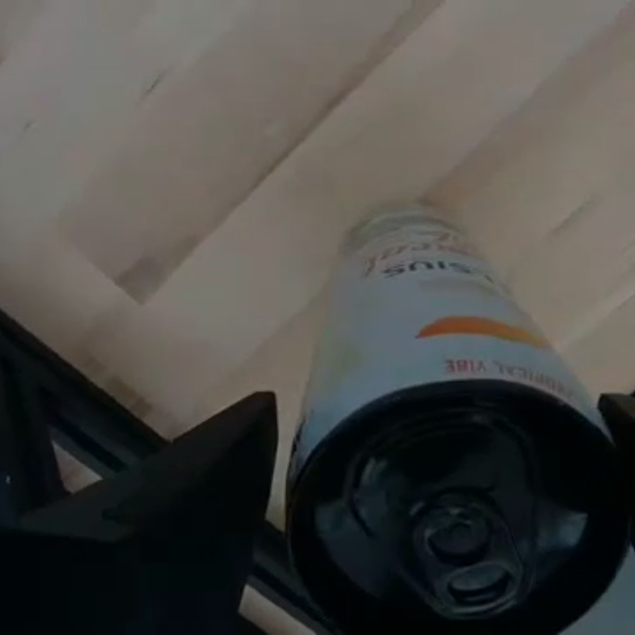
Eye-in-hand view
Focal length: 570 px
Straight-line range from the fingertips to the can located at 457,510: 23 mm.
